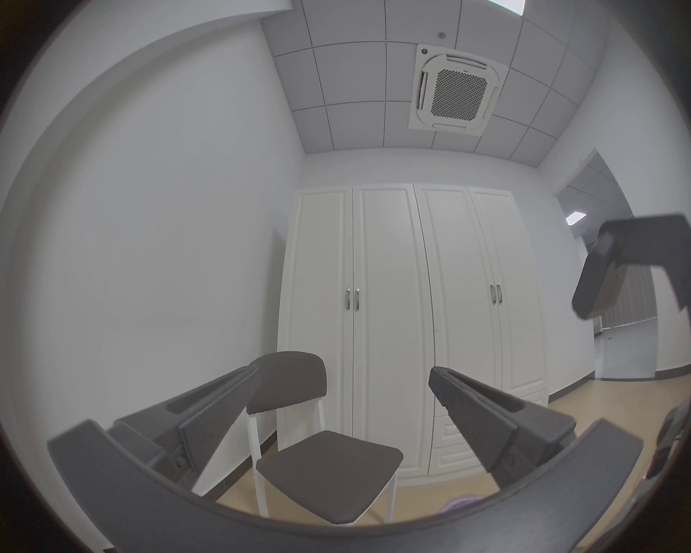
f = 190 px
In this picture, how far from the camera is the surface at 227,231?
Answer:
33.8 inches.
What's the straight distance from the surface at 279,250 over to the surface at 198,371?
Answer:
41.8 inches.
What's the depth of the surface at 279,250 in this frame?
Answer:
57.7 inches.
